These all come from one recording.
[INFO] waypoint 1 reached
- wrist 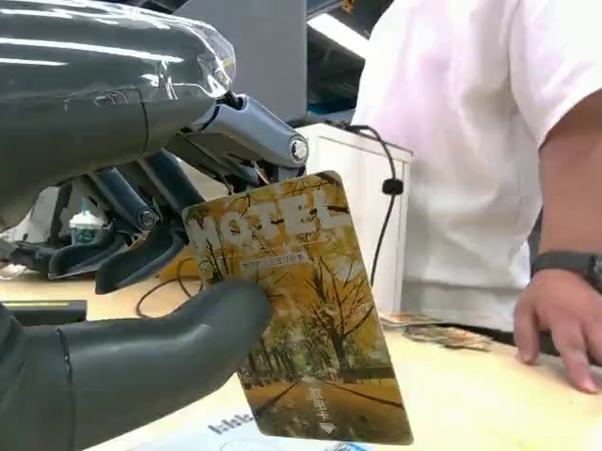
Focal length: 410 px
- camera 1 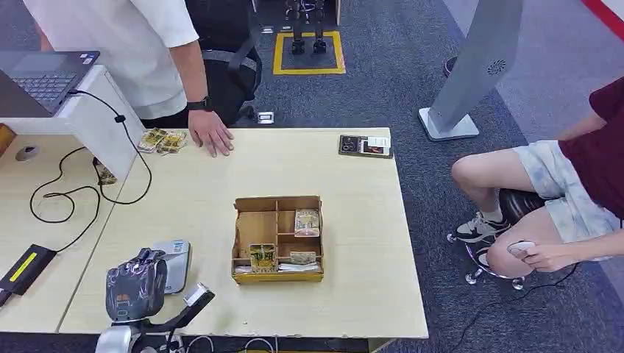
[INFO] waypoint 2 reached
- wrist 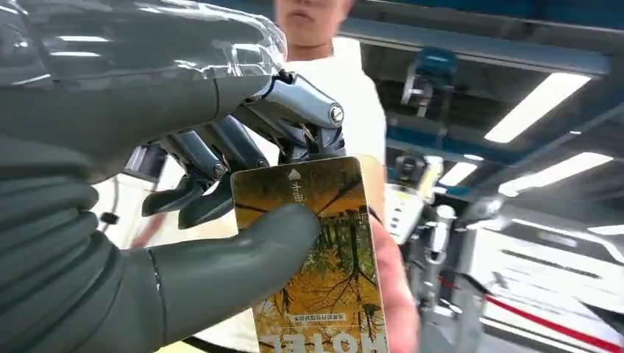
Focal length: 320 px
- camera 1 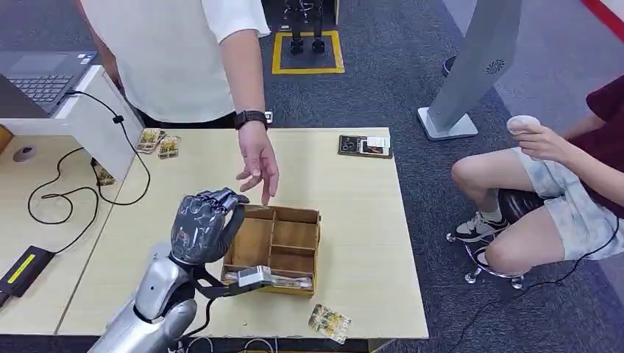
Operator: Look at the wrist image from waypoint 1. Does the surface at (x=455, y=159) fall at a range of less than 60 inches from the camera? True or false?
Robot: true
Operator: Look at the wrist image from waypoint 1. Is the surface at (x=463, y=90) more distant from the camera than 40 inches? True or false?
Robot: false
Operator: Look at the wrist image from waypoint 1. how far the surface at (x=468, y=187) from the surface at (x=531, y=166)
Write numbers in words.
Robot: three inches
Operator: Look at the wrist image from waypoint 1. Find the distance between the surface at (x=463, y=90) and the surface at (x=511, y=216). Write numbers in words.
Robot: eight inches
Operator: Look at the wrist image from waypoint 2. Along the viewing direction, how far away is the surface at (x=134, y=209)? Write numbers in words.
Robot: twenty-four inches
